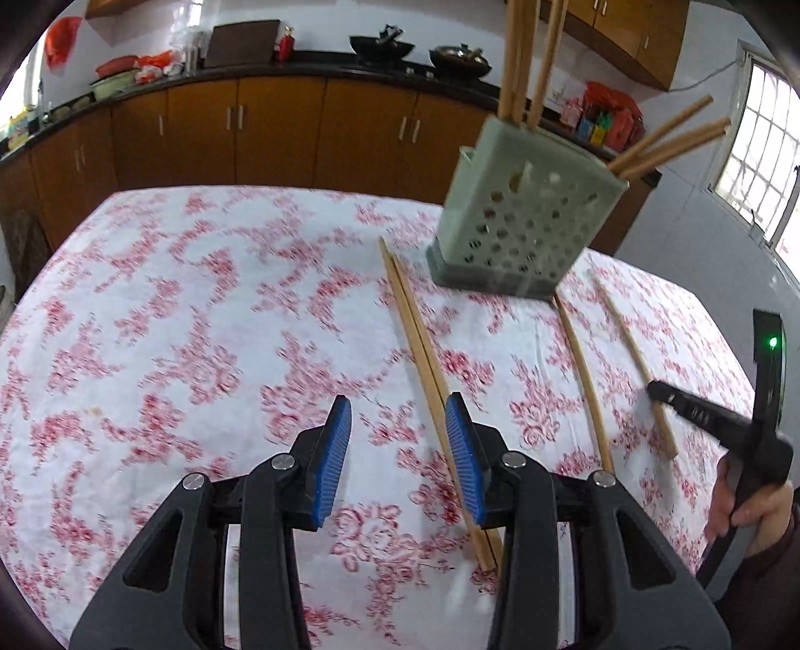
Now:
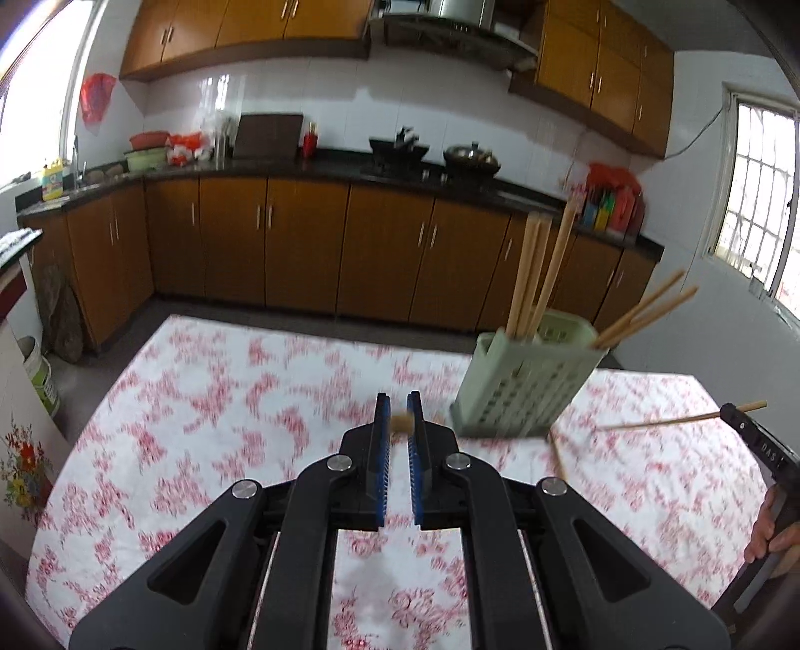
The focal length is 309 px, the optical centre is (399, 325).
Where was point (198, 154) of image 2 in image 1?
[167, 70]
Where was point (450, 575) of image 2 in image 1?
[430, 480]
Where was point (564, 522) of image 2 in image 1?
on the gripper
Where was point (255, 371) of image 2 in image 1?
[189, 220]
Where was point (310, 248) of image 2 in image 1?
[283, 144]
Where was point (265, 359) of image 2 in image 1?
[203, 208]
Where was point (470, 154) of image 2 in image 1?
[459, 53]
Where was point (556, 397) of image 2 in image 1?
[564, 239]
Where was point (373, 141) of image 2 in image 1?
[353, 38]
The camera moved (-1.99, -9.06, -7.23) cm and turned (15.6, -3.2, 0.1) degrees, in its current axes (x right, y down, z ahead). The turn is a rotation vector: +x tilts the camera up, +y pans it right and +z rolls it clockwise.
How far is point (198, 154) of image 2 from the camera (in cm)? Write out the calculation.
In image 1: (167, 70)
Lens distortion: too large to triangulate
Estimated depth ~ 140.2 cm
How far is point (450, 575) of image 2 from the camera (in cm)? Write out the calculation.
In image 1: (430, 480)
Lens distortion: too large to triangulate
Estimated depth ~ 19.0 cm
